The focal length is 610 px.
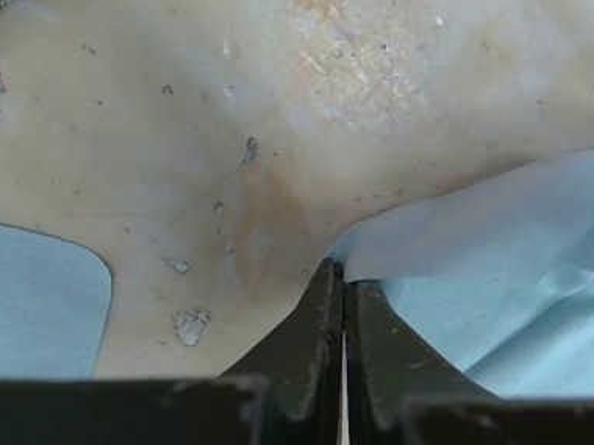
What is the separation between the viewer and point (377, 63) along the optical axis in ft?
0.482

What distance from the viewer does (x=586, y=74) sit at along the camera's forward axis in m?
0.162

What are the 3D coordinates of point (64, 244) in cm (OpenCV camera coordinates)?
(-5.0, 0.5, 13.6)

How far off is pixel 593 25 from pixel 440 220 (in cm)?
7.4

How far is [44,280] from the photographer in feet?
0.448

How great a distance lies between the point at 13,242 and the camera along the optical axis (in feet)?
0.439

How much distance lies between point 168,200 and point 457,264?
0.067 m

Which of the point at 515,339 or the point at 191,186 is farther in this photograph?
the point at 515,339

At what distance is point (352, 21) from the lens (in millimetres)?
144

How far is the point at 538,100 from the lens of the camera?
16.0 centimetres

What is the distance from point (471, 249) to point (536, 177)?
2.6 cm

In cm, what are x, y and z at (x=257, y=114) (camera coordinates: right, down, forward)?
(-0.9, -2.5, 14.2)

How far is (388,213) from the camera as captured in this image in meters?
0.153

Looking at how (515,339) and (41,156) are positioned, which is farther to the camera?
(515,339)

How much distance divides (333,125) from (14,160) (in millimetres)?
70

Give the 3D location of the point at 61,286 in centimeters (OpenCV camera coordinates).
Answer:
(-5.1, 1.4, 13.8)

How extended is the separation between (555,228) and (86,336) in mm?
111

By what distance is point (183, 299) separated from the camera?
0.477 feet

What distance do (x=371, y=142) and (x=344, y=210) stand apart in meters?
0.018

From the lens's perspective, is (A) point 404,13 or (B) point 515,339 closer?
(A) point 404,13

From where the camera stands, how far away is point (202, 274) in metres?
0.145
